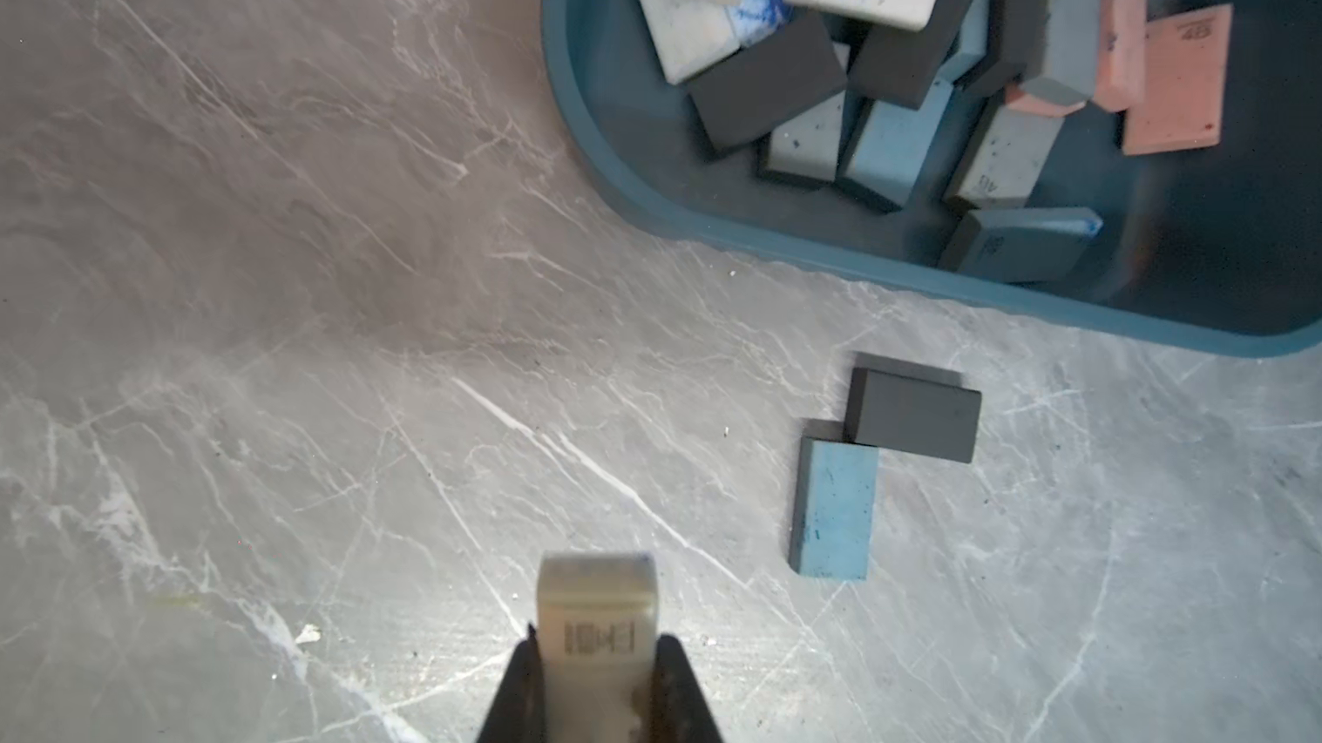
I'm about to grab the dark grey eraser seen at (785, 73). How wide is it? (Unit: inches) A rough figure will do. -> 1 inch
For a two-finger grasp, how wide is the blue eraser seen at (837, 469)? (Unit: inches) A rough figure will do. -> 1 inch
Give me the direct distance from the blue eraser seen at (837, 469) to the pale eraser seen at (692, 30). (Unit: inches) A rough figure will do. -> 6 inches
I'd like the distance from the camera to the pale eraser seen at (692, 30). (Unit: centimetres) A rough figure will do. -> 19 centimetres
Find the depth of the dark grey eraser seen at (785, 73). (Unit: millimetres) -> 188 millimetres
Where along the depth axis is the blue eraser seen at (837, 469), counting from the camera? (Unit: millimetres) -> 201 millimetres
